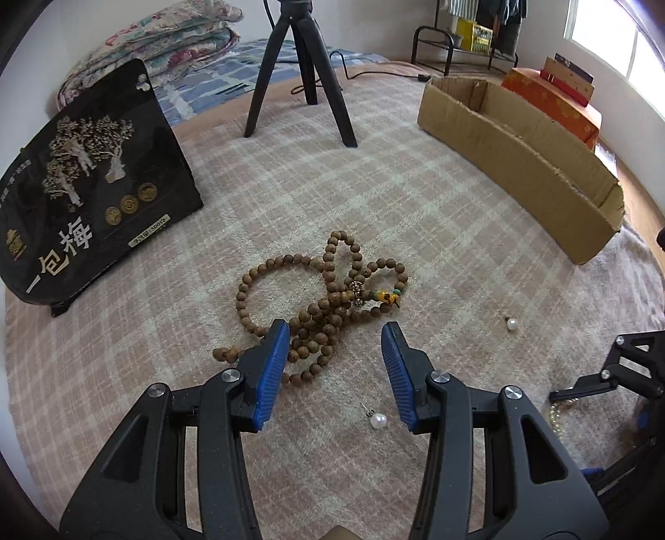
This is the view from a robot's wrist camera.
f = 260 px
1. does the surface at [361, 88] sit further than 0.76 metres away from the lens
no
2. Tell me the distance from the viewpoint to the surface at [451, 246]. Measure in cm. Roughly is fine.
18 centimetres
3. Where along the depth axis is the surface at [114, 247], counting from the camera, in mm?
164 millimetres
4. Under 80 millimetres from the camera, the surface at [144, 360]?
no
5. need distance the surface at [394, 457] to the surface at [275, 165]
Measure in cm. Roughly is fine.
26 centimetres
